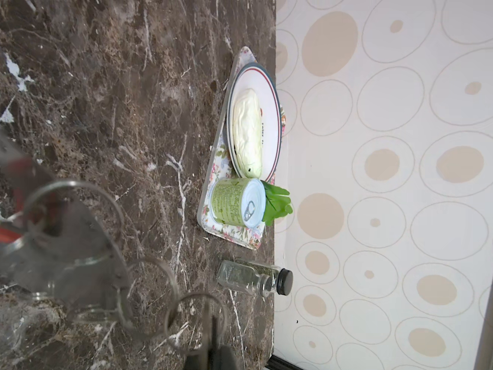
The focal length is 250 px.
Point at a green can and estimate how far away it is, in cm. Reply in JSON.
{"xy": [239, 193], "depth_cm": 36.8}
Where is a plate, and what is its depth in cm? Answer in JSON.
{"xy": [251, 78], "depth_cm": 43.0}
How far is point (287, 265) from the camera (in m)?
0.68
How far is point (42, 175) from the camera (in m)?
0.22
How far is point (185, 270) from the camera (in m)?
0.38
